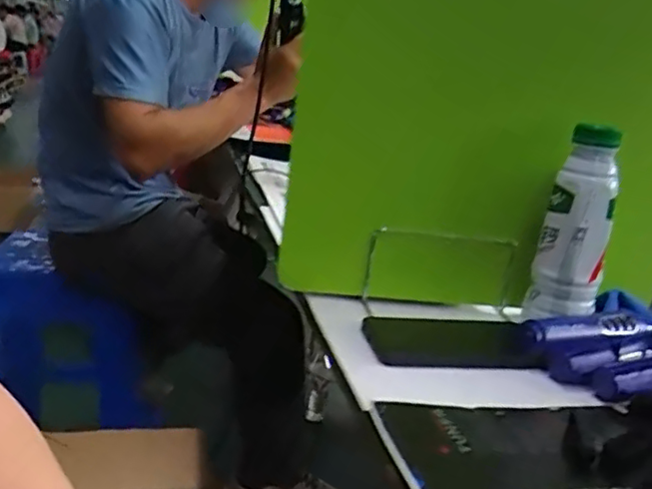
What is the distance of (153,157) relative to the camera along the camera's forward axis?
101.6 cm

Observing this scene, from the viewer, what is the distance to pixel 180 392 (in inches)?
53.80

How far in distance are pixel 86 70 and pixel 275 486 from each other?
0.970m

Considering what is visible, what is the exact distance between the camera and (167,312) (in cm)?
134.7

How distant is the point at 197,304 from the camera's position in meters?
1.343

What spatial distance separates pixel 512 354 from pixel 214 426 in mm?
996

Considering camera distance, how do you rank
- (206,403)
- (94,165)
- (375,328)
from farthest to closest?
(206,403)
(94,165)
(375,328)

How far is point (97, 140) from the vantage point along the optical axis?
3.523ft

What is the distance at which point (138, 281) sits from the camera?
132.3 cm

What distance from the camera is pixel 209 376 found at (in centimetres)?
137.1

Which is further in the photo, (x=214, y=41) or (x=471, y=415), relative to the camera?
(x=214, y=41)

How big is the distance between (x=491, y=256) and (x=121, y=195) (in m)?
0.737

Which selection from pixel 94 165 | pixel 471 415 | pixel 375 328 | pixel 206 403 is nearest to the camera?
pixel 471 415

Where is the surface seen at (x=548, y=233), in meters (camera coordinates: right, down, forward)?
(0.211, -0.011, 0.591)

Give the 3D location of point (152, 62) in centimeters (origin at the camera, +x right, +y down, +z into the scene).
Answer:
(-27.7, -29.1, 99.6)

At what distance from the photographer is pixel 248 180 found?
112.7cm

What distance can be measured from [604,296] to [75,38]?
0.911m

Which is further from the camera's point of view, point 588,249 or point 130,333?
point 130,333

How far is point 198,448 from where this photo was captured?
1.098m

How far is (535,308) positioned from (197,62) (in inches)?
35.81

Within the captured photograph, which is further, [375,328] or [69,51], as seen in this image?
[69,51]

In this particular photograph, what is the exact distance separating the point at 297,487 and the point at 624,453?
113.1cm

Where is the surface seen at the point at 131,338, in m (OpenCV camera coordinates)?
(-0.417, 0.202, 1.337)
